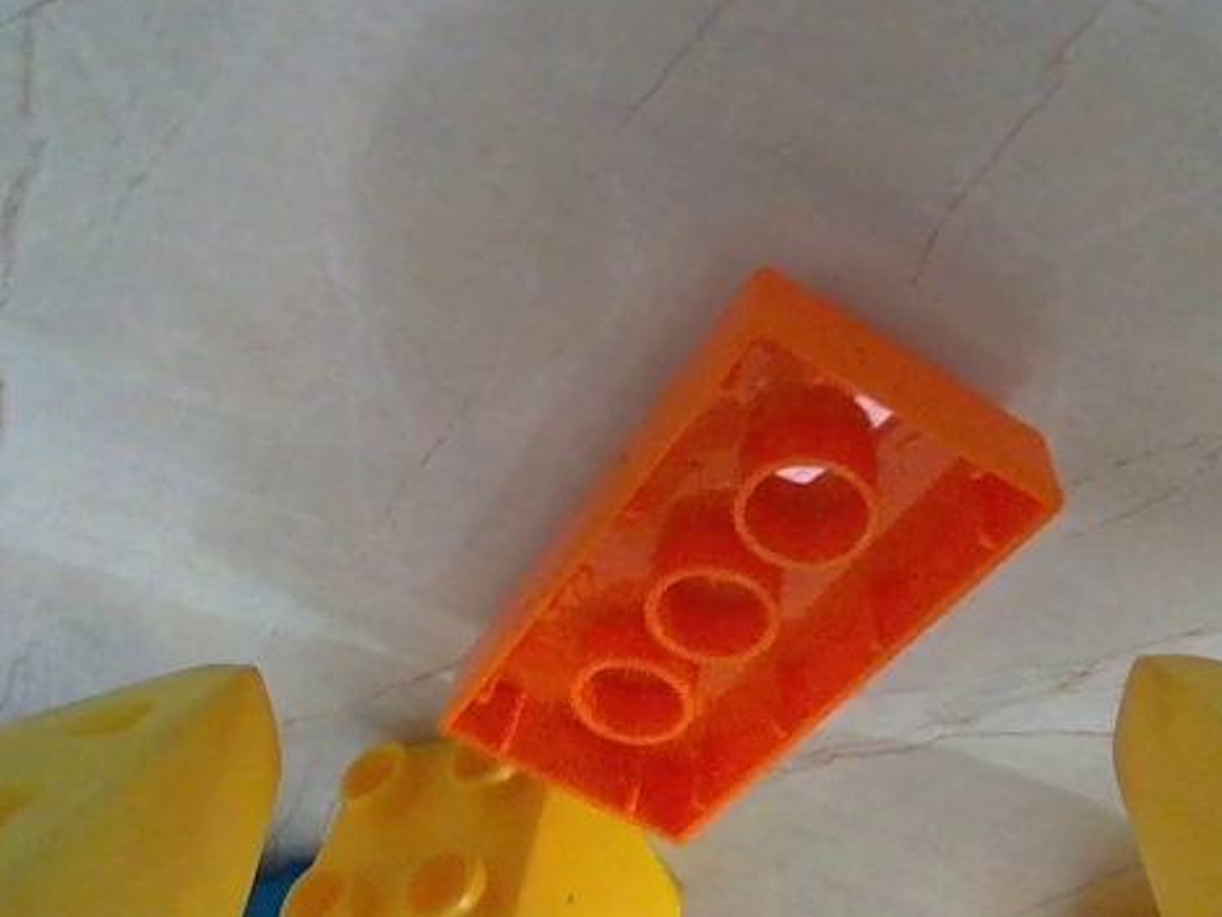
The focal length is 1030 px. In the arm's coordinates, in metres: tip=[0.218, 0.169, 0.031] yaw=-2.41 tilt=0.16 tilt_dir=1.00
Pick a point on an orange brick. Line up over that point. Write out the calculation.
Orange brick: at (754, 558)
Spot straight below the gripper: (705, 639)
Gap right in the picture ≈ 0.004 m
Gap up in the picture ≈ 0.009 m
Picture right, in the arm's axes = (cos(yaw), sin(yaw)) = (cos(-2.41), sin(-2.41)) = (-0.744, -0.668)
Picture up, in the arm's axes = (-sin(yaw), cos(yaw)) = (0.668, -0.744)
Move = gap right · picture right + gap up · picture up = 0.004 · (-0.744, -0.668) + 0.009 · (0.668, -0.744) = (0.003, -0.009) m
New position = tip + move = (0.218, 0.169) + (0.003, -0.009) = (0.221, 0.160) m
Distance to move = √(0.003² + (-0.009)²) = 0.009 m
Lined up before moving (within 0.02 m)? 0.009 < 0.02, so yes
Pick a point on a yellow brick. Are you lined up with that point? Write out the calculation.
Yellow brick: at (467, 884)
Spot straight below the gripper: (705, 639)
Gap right in the picture ≈ -0.024 m
Gap up in the picture ≈ -0.027 m
Picture right, in the arm's axes = (cos(yaw), sin(yaw)) = (cos(-2.41), sin(-2.41)) = (-0.744, -0.668)
Picture up, in the arm's axes = (-sin(yaw), cos(yaw)) = (0.668, -0.744)
Move = gap right · picture right + gap up · picture up = -0.024 · (-0.744, -0.668) + (-0.027) · (0.668, -0.744) = (0.000, 0.036) m
New position = tip + move = (0.218, 0.169) + (0.000, 0.036) = (0.218, 0.205) m
Distance to move = √(0.000² + 0.036²) = 0.036 m
Lined up (within 0.02 m)? 0.036 ≥ 0.02, so no
